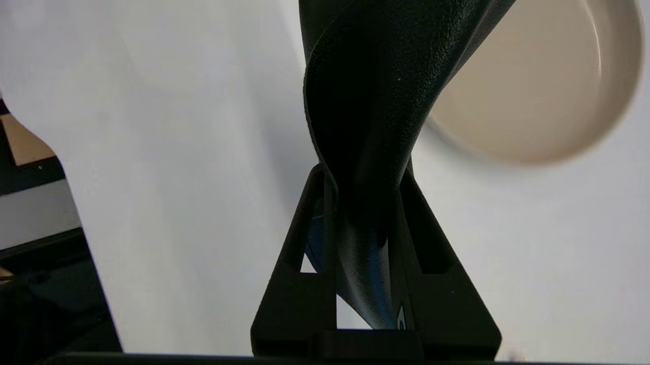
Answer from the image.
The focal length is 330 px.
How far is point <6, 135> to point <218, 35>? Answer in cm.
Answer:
Close to 21.6 centimetres.
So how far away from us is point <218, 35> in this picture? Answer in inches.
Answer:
Maybe 11.6 inches.
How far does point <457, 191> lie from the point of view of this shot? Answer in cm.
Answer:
Approximately 31.8 centimetres.
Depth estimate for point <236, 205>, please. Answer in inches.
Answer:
Its depth is about 10.9 inches.
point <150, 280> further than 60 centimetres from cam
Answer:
no
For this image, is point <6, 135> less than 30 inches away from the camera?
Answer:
yes
